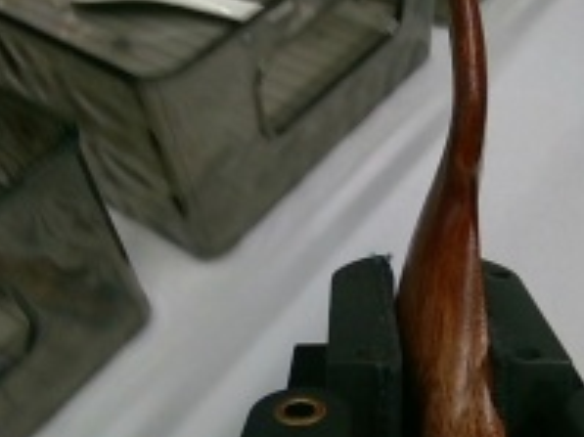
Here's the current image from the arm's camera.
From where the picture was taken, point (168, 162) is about 19 centimetres away.
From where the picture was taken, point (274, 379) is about 19 centimetres away.
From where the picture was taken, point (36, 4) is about 35 centimetres away.
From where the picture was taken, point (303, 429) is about 7 centimetres away.
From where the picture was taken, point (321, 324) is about 21 centimetres away.
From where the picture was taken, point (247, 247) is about 23 centimetres away.
